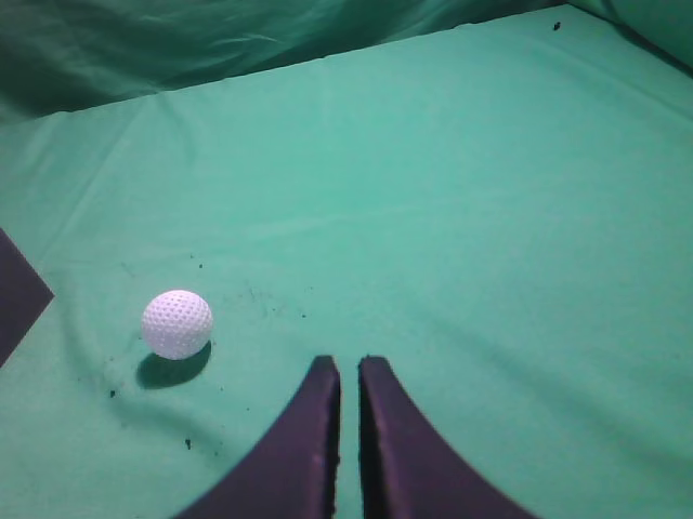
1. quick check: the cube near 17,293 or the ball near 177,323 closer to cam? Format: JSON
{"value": "ball"}
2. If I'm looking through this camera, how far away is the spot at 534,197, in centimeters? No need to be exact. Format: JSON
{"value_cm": 35}
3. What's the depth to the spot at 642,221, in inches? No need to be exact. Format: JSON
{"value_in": 12}
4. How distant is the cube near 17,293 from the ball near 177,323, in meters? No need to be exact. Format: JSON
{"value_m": 0.15}
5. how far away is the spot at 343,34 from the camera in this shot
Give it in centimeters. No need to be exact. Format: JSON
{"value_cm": 64}
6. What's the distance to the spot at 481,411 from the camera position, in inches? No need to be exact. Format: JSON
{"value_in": 10}
